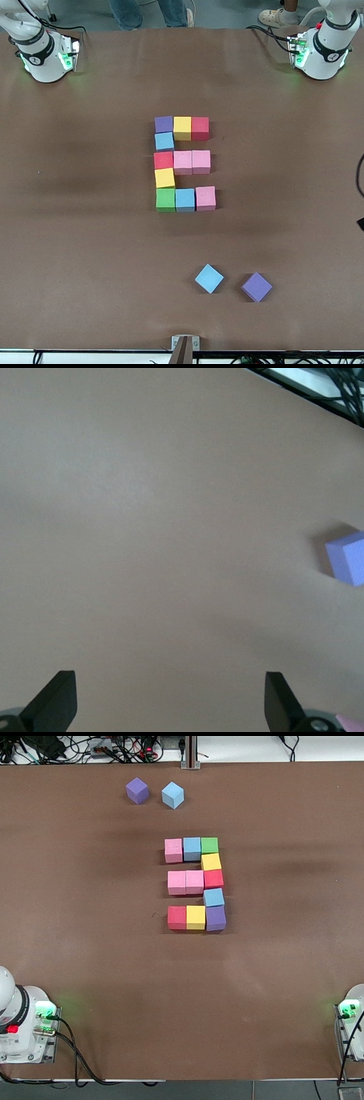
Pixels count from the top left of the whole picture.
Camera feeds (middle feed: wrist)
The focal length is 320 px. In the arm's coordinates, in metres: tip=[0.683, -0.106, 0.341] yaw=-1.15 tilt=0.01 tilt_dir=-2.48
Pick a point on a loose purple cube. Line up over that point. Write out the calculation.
Loose purple cube: at (360, 557)
Spot straight below the gripper: (183, 586)
Offset right in the image ≈ 0.246 m
Offset up in the image ≈ 0.046 m
Image right, in the arm's axes = (cos(yaw), sin(yaw)) = (cos(-1.15), sin(-1.15)) = (0.408, -0.913)
Image up, in the arm's axes = (-sin(yaw), cos(yaw)) = (0.913, 0.408)
Move = offset right × image right + offset up × image up = 0.246 × (0.408, -0.913) + 0.046 × (0.913, 0.408) = (0.142, -0.206) m
Target = tip + move = (0.683, -0.106) + (0.142, -0.206) = (0.825, -0.312) m
Length of the move = √(0.142² + (-0.206)²) = 0.250 m
Already lined up (within 0.02 m)? 0.250 ≥ 0.02, so no
